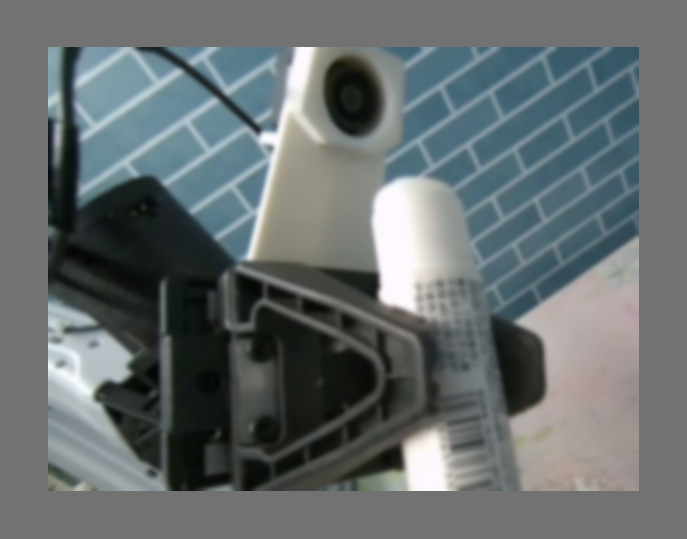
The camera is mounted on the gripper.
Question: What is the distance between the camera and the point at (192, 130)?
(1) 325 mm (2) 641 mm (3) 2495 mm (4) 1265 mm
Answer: 2

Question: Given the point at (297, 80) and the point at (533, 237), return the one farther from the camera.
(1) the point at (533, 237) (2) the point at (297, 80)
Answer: 1

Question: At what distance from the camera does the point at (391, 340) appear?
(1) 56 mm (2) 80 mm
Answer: 2

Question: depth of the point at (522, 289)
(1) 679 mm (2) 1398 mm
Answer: 1

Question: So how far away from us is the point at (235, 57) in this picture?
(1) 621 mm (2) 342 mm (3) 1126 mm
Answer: 1

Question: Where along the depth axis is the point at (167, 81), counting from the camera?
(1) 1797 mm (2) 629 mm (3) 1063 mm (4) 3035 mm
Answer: 2

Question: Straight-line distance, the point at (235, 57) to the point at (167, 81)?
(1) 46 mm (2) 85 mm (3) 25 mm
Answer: 2

